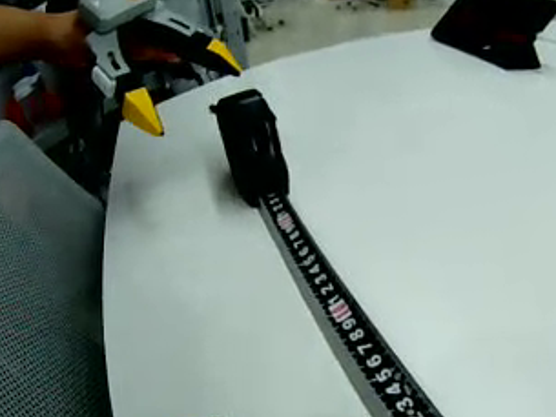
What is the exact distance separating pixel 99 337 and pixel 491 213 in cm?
34.2

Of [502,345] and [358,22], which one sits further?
[358,22]

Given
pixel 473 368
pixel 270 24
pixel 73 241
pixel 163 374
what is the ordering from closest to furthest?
pixel 473 368, pixel 163 374, pixel 73 241, pixel 270 24

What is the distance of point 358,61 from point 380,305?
451mm

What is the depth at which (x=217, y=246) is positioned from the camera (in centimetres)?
30.5

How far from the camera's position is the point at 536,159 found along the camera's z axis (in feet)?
0.980

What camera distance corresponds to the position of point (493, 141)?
0.334 metres

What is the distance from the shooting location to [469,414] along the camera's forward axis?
158mm

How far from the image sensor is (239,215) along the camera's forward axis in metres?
0.328

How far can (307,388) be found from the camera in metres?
0.196

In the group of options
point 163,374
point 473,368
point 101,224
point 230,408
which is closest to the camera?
point 473,368

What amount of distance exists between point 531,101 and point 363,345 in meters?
0.383

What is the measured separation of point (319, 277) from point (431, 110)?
26.5cm

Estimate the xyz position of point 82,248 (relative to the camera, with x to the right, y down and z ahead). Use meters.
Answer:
(-0.205, 0.035, 0.361)

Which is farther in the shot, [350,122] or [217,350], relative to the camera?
[350,122]

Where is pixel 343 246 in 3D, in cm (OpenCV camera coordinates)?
(4.7, 2.7, 27.1)

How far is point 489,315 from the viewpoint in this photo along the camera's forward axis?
198mm

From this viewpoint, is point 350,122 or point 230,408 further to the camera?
point 350,122

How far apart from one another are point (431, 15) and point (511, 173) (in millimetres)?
3614

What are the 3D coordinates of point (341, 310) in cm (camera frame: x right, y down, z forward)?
(3.6, 6.0, 22.0)

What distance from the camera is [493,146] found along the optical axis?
12.84 inches

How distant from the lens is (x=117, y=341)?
0.255 meters

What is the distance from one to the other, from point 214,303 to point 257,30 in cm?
385.8
